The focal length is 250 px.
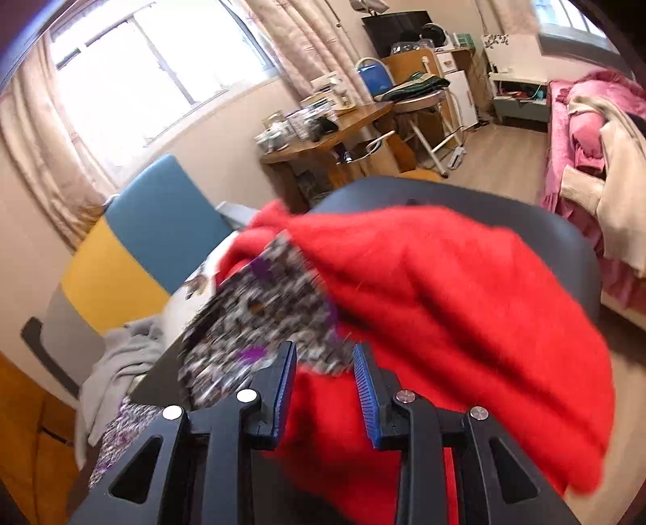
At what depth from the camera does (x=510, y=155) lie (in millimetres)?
1095

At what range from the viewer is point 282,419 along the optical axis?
2.85 inches

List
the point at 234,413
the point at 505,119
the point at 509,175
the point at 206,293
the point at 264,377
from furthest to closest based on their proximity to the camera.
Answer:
1. the point at 505,119
2. the point at 509,175
3. the point at 206,293
4. the point at 264,377
5. the point at 234,413

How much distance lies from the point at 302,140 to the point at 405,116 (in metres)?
0.53

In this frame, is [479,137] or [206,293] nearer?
[206,293]

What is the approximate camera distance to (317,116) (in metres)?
0.79

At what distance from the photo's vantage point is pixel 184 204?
78.6cm

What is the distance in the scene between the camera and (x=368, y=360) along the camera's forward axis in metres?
0.10

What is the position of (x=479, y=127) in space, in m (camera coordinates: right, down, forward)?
(1.271, -1.266, 1.417)

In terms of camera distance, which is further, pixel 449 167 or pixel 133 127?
pixel 449 167

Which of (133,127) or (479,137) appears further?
(479,137)

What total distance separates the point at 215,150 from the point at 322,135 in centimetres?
55.1

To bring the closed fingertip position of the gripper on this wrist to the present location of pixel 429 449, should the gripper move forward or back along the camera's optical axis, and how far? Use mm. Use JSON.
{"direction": "back", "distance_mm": 78}

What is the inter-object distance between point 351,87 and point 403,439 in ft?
4.28

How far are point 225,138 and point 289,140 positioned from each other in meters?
0.32

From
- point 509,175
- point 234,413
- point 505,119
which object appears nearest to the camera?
point 234,413

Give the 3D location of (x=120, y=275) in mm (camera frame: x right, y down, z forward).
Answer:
(-749, -33, 710)

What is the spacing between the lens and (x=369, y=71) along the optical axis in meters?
1.03

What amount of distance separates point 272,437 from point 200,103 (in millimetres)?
1384

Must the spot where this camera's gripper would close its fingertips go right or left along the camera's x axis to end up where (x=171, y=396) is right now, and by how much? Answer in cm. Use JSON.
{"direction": "left", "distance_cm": 26.6}

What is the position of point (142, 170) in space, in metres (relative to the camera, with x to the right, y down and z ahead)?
(-0.846, -0.538, 0.865)

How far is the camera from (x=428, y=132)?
1.24 meters

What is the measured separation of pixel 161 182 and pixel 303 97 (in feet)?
2.90

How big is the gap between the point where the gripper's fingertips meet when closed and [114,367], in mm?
898

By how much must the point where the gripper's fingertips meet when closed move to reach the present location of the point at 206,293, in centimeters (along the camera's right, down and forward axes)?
(-32.8, -1.1, 52.7)

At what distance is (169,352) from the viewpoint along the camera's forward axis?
0.44 meters

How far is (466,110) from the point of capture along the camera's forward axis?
1.19 meters
